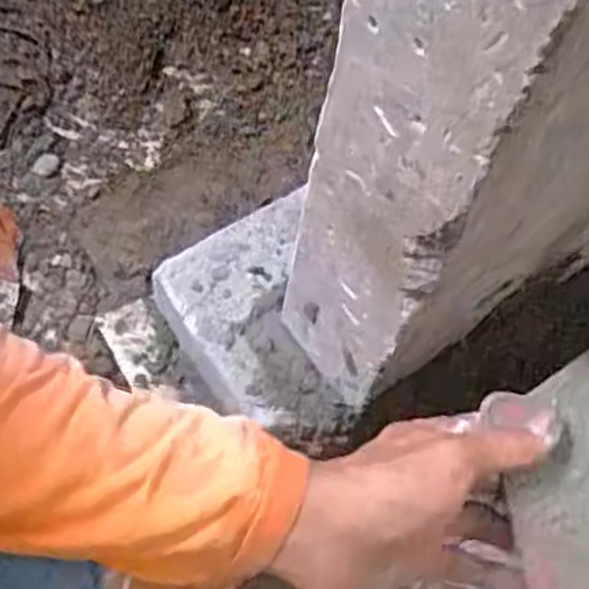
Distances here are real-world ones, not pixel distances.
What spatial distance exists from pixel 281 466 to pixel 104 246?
45.6 centimetres

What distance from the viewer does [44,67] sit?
866mm

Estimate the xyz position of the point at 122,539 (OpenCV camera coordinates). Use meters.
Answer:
(-0.080, 0.111, 0.364)

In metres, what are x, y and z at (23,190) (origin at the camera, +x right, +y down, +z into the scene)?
(-0.293, -0.113, 0.823)

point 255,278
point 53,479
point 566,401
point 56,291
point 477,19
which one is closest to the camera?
point 477,19

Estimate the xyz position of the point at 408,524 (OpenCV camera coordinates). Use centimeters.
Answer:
(5.2, 10.5, 37.6)

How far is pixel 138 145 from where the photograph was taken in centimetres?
86.2

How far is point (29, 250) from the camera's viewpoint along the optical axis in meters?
0.784

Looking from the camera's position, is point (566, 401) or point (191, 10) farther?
point (191, 10)

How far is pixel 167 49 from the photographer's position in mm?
908

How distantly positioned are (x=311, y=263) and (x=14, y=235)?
40.2 centimetres

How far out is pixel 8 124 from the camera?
82.9cm

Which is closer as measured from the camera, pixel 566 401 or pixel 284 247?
pixel 566 401

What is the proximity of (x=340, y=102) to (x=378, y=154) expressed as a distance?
0.032 metres

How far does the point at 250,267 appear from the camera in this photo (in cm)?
69.1

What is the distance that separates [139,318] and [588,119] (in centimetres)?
50.6

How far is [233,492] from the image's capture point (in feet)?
1.214

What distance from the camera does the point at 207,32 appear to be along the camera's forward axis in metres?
0.921

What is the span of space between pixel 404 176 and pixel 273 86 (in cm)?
57.9

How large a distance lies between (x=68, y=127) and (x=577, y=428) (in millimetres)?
636

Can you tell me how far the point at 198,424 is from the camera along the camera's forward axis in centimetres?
38.1

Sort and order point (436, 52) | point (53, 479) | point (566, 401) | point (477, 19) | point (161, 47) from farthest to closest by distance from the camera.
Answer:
1. point (161, 47)
2. point (566, 401)
3. point (53, 479)
4. point (436, 52)
5. point (477, 19)
